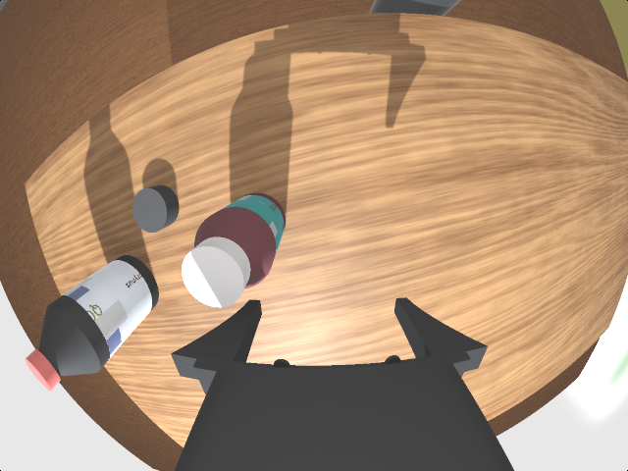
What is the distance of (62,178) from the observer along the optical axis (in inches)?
6.95

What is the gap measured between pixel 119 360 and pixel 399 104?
488mm

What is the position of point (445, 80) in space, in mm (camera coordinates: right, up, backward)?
(118, 138, -165)

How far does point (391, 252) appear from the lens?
211 mm

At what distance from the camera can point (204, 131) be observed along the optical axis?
0.18 meters

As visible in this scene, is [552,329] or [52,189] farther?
[552,329]

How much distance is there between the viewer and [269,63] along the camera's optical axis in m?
0.16

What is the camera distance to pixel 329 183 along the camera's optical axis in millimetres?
192

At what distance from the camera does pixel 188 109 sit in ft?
0.56

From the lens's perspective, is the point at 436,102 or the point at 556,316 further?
the point at 556,316

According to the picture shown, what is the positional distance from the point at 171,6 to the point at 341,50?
1.50 m

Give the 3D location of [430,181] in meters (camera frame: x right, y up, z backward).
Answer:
(0.101, 0.047, -0.192)

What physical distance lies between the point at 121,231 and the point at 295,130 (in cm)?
20.3

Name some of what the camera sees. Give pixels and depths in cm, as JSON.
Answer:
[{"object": "bottle", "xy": [234, 249], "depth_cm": 10.2}, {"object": "cylinder", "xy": [155, 208], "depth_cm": 17.2}]

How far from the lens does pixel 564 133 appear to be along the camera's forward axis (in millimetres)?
172

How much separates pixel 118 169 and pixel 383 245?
0.27 metres

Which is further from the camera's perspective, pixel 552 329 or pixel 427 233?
pixel 552 329

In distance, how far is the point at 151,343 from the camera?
0.797 ft
